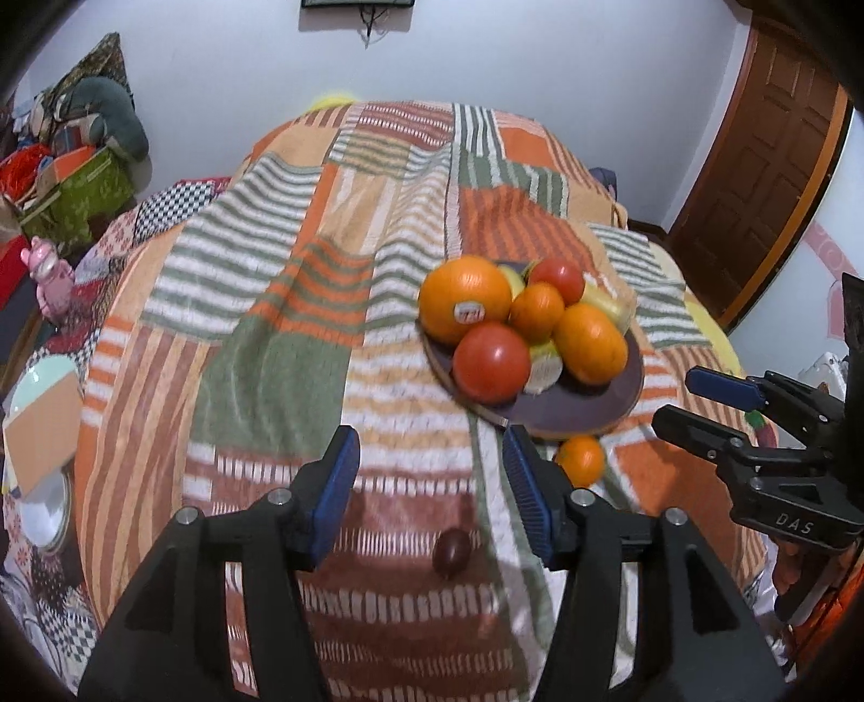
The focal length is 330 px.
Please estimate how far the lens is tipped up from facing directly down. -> 37 deg
